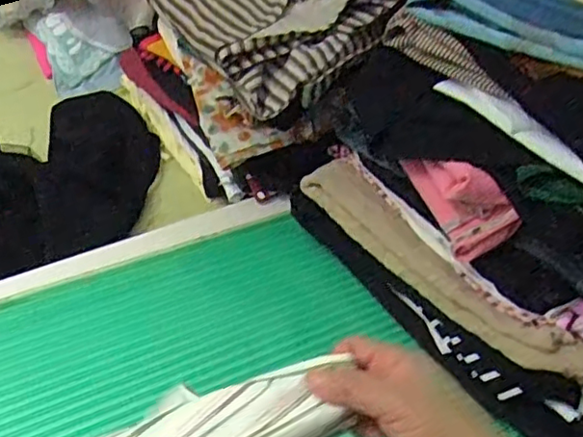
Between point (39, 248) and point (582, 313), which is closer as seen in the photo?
point (582, 313)

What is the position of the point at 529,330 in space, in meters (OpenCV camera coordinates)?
(0.201, 0.096, 0.582)

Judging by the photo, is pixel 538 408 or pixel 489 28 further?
pixel 538 408

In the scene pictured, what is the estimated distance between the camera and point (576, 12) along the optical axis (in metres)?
0.489

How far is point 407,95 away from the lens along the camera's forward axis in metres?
0.619

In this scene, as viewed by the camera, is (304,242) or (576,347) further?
(304,242)

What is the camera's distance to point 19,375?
59.3 cm

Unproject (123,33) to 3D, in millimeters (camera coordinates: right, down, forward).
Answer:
(-248, -276, 889)

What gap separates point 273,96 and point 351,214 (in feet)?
0.473

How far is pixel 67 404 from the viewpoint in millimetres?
602

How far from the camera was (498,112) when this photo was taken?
0.540 meters

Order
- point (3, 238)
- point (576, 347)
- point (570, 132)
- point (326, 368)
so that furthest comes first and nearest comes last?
point (3, 238), point (576, 347), point (570, 132), point (326, 368)

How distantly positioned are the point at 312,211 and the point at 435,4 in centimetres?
25.1

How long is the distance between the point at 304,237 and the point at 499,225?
0.667 feet

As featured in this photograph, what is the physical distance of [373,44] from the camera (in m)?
0.632

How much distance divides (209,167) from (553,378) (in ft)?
1.425

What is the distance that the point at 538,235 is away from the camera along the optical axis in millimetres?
566

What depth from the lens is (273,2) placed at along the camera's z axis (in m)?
0.665

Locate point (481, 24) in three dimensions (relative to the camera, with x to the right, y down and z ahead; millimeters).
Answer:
(153, -161, 542)

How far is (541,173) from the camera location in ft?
1.732

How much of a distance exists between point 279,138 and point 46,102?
1.310 ft

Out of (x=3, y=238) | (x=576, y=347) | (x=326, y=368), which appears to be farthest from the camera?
(x=3, y=238)

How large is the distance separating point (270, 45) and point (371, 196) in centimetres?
18.7
